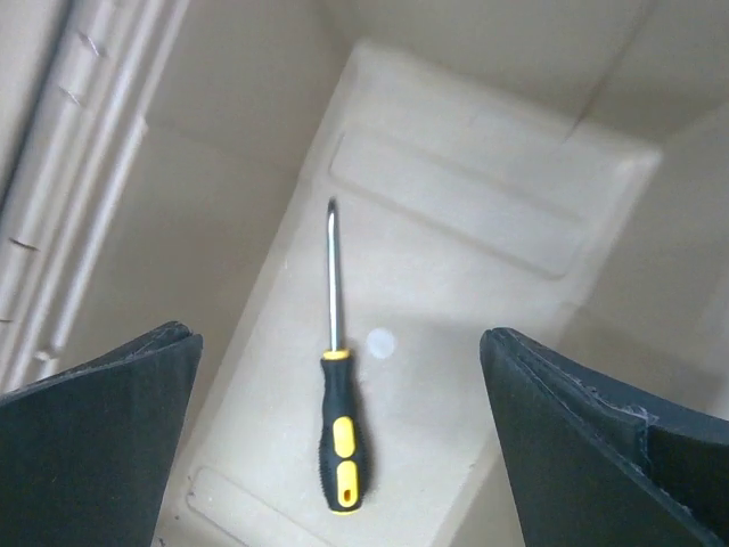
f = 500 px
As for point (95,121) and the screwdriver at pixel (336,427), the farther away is the screwdriver at pixel (336,427).
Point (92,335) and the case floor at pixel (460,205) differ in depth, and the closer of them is point (92,335).
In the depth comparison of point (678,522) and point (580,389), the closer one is point (678,522).
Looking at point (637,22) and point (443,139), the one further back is point (443,139).
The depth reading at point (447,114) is 11.5 inches.
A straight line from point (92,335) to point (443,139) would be 8.4 inches long.
